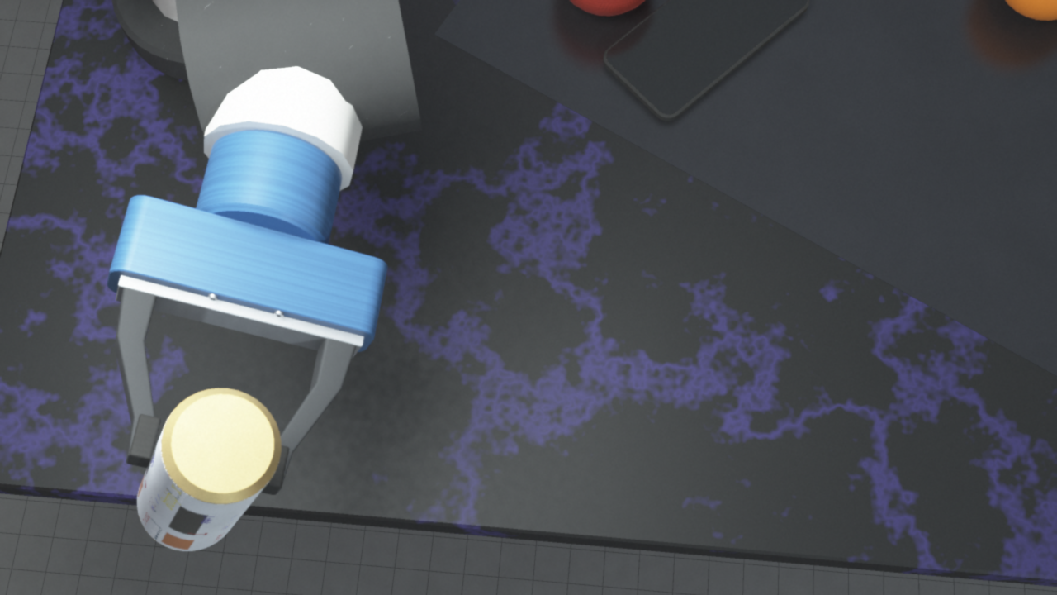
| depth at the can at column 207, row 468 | 0.575 m |
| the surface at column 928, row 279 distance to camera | 0.925 m |
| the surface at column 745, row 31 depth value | 0.986 m |
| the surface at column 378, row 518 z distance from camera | 0.869 m |
